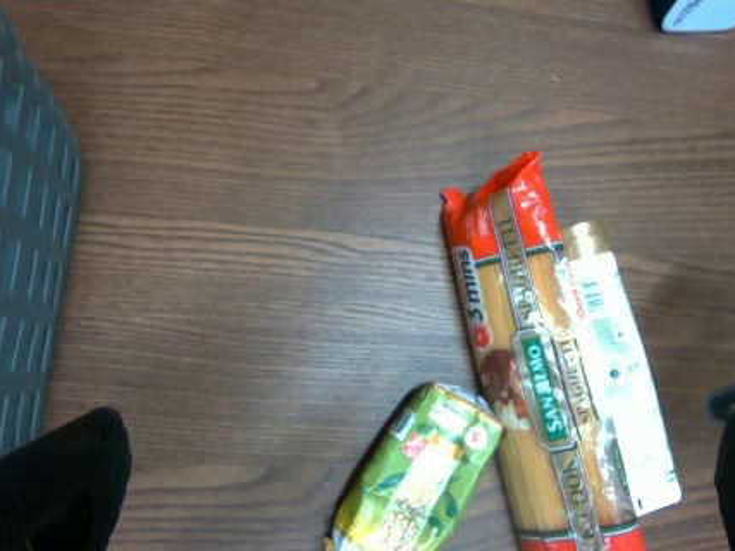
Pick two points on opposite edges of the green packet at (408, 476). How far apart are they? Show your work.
Real size ≈ 6.6 cm
Opposite edges: (371, 456), (463, 506)
Apparent size = sqrt((463 - 371)^2 + (506 - 456)^2) = 105 px
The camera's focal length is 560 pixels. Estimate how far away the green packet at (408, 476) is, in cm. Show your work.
Depth = focal length * real size / apparent size = 560 * 6.6 / 105 = 35.2 cm
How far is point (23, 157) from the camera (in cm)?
27.3
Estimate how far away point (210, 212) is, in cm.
40.1
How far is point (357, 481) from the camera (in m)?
0.377
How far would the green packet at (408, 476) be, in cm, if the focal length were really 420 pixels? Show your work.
Depth = focal length * real size / apparent size = 420 * 6.6 / 105 = 26.4 cm
